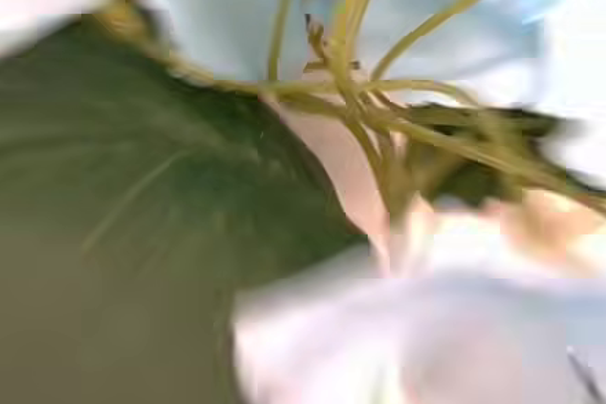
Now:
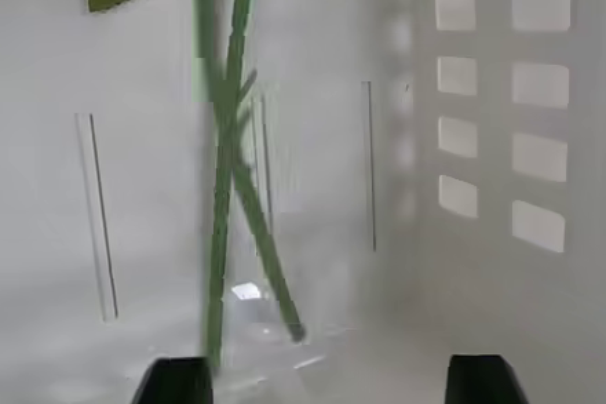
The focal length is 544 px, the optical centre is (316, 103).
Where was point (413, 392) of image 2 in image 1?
out of view
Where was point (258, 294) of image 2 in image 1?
out of view
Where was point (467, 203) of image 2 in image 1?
out of view
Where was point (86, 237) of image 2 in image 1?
out of view
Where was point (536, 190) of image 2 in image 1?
out of view
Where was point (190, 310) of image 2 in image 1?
out of view
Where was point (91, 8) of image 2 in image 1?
out of view
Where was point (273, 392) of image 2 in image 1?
out of view
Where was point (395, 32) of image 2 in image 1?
out of view
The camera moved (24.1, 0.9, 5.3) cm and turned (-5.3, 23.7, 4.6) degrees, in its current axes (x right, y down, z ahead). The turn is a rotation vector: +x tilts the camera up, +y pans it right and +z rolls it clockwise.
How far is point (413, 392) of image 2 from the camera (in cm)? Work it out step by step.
Same point in image 1: out of view, so can't triangulate
Depth by eye: about 20.5 cm
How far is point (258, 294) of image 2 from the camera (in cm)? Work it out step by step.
Same point in image 1: out of view, so can't triangulate
Depth by eye: about 21.7 cm
